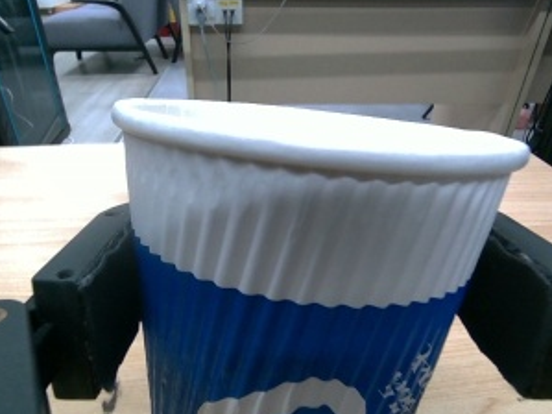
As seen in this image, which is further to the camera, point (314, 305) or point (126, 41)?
point (126, 41)

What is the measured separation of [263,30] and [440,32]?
0.596m

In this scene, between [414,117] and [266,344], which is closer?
[266,344]

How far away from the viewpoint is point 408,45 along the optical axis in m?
1.361

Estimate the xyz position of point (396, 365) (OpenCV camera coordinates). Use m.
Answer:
(0.019, 0.025, 0.064)

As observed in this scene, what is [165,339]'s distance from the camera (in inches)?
2.71

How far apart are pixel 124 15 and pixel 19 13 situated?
1426 millimetres

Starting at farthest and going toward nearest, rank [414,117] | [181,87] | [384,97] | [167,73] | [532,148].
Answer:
[167,73], [181,87], [414,117], [384,97], [532,148]

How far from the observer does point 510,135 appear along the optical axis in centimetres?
154.2

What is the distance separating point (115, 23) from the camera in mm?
2730

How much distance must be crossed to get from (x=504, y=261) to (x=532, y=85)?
1.725 meters

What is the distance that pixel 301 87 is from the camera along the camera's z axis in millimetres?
1395

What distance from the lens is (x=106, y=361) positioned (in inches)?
2.78

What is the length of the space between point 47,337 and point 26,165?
0.939 feet

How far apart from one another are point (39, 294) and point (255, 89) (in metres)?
1.381

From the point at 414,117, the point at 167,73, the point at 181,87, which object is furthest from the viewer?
the point at 167,73

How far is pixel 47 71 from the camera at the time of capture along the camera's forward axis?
5.523ft

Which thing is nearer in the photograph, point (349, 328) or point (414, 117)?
point (349, 328)

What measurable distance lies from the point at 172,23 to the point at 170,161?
3.948 meters

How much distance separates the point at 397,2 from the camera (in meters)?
1.284

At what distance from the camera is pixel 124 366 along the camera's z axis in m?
0.156

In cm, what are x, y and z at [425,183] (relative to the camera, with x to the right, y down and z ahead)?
(1.9, -0.3, 5.2)

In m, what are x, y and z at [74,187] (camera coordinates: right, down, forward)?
(-0.139, -0.013, 0.271)
